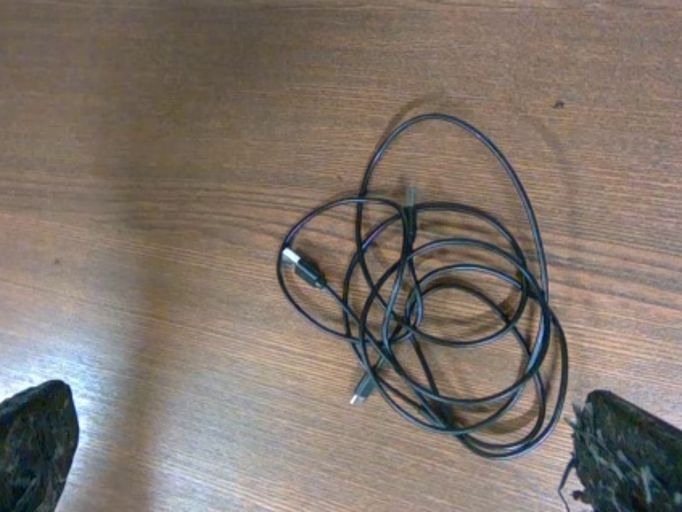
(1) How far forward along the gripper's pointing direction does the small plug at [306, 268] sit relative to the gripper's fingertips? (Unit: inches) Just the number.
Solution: 8.8
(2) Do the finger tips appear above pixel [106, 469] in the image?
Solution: yes
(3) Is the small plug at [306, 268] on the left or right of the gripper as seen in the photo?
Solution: left
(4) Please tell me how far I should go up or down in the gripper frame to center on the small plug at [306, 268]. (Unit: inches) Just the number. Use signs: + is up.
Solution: -3.8
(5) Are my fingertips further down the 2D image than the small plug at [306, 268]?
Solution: yes
